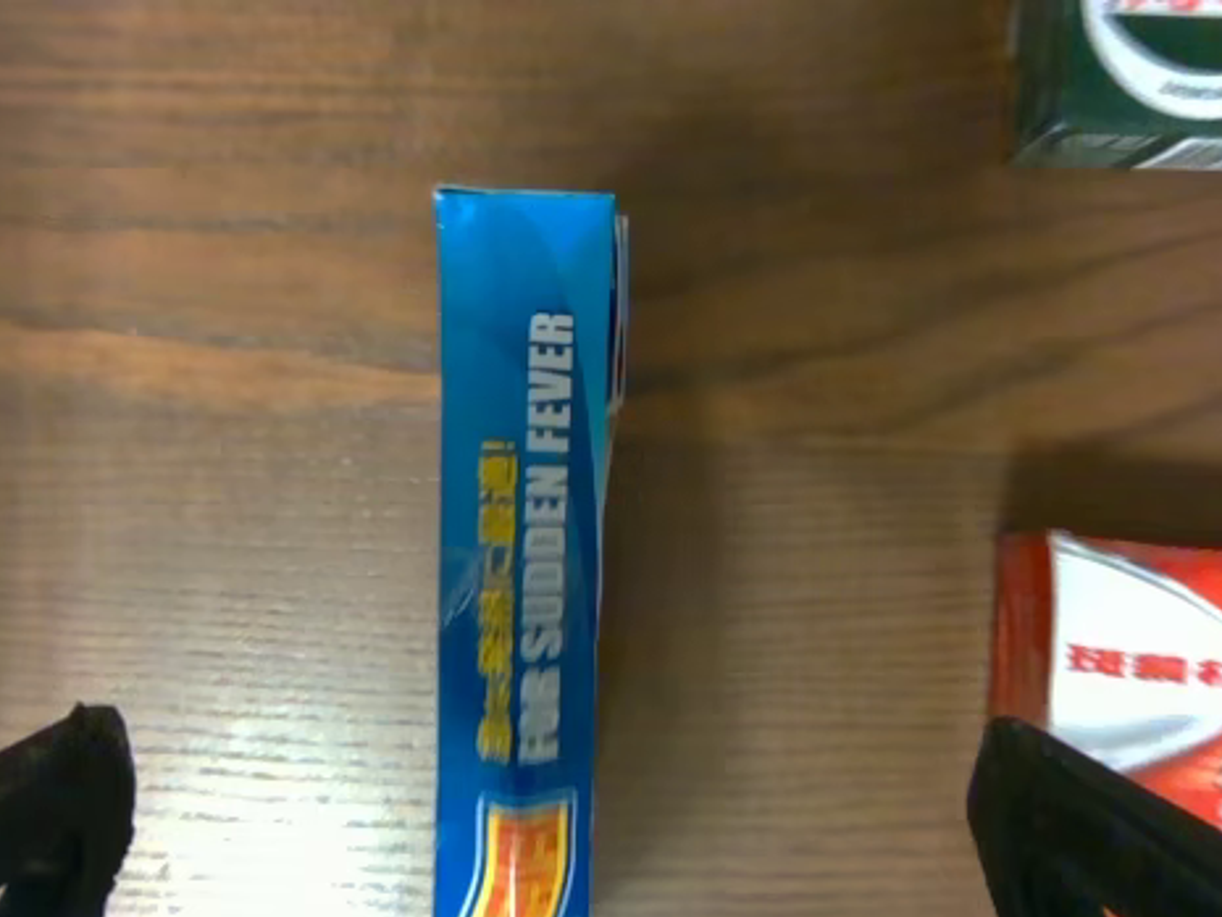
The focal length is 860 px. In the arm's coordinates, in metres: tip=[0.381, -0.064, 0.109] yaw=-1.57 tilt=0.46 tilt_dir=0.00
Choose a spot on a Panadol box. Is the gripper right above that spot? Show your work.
Panadol box: at (1168, 82)
Spot straight below the gripper: (548, 740)
Offset right in the picture ~ 0.137 m
Offset up in the picture ~ 0.125 m
Picture right, in the arm's axes = (cos(yaw), sin(yaw)) = (cos(-1.57), sin(-1.57)) = (0.001, -1.000)
Picture up, in the arm's axes = (-sin(yaw), cos(yaw)) = (1.000, 0.001)
Move = offset right * picture right + offset up * picture up = 0.137 * (0.001, -1.000) + 0.125 * (1.000, 0.001) = (0.125, -0.137) m
Target = tip + move = (0.381, -0.064) + (0.125, -0.137) = (0.506, -0.201) m
Length of the move = sqrt(0.125**2 + (-0.137)**2) = 0.185 m
Lined up (within 0.02 m)? 0.185 >= 0.02, so no
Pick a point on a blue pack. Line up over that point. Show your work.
Blue pack: at (532, 245)
Spot straight below the gripper: (548, 740)
Offset right in the picture ~ -0.002 m
Offset up in the picture ~ 0.065 m
Picture right, in the arm's axes = (cos(yaw), sin(yaw)) = (cos(-1.57), sin(-1.57)) = (0.001, -1.000)
Picture up, in the arm's axes = (-sin(yaw), cos(yaw)) = (1.000, 0.001)
Move = offset right * picture right + offset up * picture up = -0.002 * (0.001, -1.000) + 0.065 * (1.000, 0.001) = (0.065, 0.002) m
Target = tip + move = (0.381, -0.064) + (0.065, 0.002) = (0.446, -0.062) m
Length of the move = sqrt(0.065**2 + 0.002**2) = 0.065 m
Lined up already (within 0.02 m)? 0.065 >= 0.02, so no
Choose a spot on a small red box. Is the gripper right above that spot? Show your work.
Small red box: at (1183, 655)
Spot straight below the gripper: (548, 740)
Offset right in the picture ~ 0.135 m
Offset up in the picture ~ -0.001 m
Picture right, in the arm's axes = (cos(yaw), sin(yaw)) = (cos(-1.57), sin(-1.57)) = (0.001, -1.000)
Picture up, in the arm's axes = (-sin(yaw), cos(yaw)) = (1.000, 0.001)
Move = offset right * picture right + offset up * picture up = 0.135 * (0.001, -1.000) + (-0.001) * (1.000, 0.001) = (-0.001, -0.135) m
Target = tip + move = (0.381, -0.064) + (-0.001, -0.135) = (0.380, -0.199) m
Length of the move = sqrt((-0.001)**2 + (-0.135)**2) = 0.135 m
Lined up (within 0.02 m)? 0.135 >= 0.02, so no
